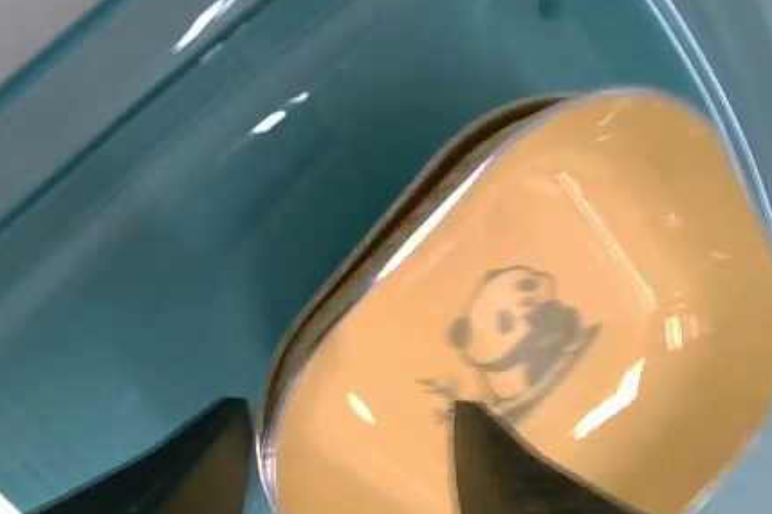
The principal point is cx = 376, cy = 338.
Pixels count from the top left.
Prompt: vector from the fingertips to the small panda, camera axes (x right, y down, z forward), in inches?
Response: (1.9, -0.6, 2.2)

